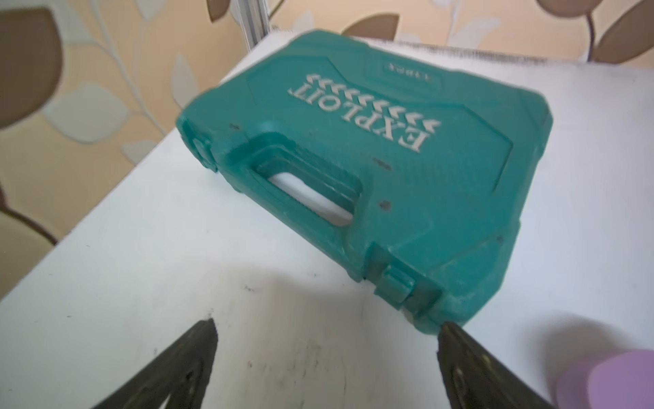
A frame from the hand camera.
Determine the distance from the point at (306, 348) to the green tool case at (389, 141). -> 5.2 in
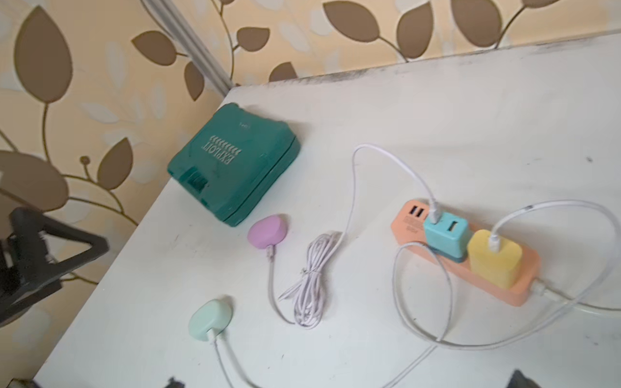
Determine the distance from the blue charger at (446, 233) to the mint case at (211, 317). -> 13.7 in
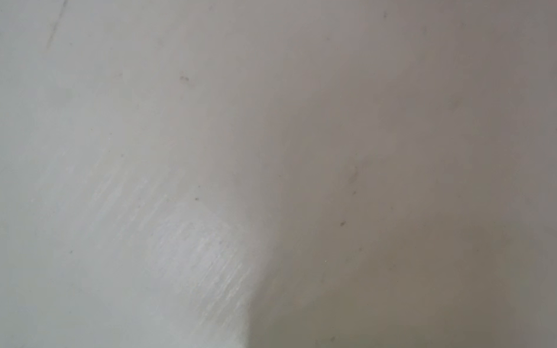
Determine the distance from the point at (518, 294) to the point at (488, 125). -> 1.7 in
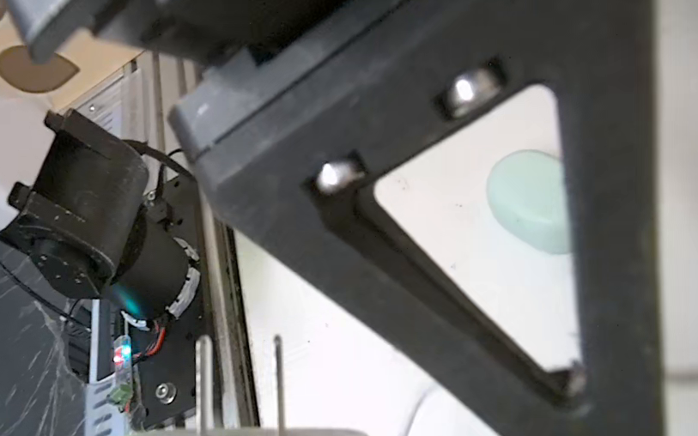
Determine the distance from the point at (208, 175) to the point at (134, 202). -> 10.2 in
